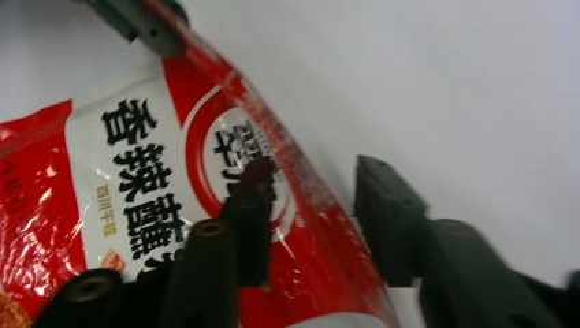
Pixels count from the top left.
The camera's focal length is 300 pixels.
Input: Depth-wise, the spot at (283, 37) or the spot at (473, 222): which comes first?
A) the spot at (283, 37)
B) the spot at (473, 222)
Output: B) the spot at (473, 222)
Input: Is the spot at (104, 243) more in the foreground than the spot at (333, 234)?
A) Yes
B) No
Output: B) No
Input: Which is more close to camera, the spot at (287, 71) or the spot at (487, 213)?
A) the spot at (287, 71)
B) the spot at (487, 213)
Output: B) the spot at (487, 213)
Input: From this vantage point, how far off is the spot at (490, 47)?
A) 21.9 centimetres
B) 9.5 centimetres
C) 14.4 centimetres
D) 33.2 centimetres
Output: C) 14.4 centimetres
